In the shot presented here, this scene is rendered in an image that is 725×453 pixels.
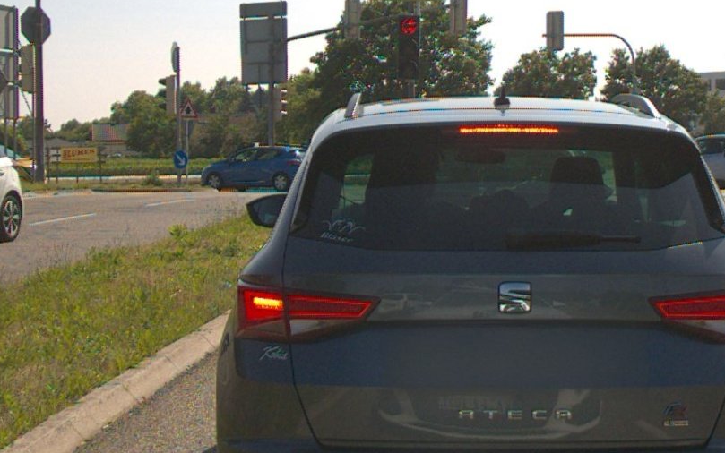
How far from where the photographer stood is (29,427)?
270 inches

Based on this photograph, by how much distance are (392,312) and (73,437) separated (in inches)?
136

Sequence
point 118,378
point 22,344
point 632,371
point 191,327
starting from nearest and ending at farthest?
point 632,371
point 118,378
point 22,344
point 191,327

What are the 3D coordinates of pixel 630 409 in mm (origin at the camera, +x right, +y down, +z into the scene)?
(731, 477, 3949)

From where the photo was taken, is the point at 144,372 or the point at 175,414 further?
the point at 144,372

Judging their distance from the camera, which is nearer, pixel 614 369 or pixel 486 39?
pixel 614 369

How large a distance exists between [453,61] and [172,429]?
61.0m

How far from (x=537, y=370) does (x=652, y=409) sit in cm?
33

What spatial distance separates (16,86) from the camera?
36.0 meters

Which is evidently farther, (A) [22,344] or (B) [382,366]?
(A) [22,344]

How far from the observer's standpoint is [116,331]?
9691 mm

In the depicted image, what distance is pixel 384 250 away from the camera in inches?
160

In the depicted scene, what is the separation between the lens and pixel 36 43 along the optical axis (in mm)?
36957

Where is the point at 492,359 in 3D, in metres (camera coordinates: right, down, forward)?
(0.36, 0.35, 3.98)

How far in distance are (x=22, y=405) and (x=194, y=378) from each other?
185 centimetres

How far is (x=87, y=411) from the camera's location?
24.5 feet

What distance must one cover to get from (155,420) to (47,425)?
0.77 meters

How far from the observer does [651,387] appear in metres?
3.95

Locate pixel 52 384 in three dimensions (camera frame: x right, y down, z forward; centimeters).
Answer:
(-163, 79, 785)

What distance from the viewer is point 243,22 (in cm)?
5288

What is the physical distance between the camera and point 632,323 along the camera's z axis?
12.9 ft

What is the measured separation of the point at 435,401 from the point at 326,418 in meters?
0.32

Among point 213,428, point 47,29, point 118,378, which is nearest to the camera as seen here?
point 213,428
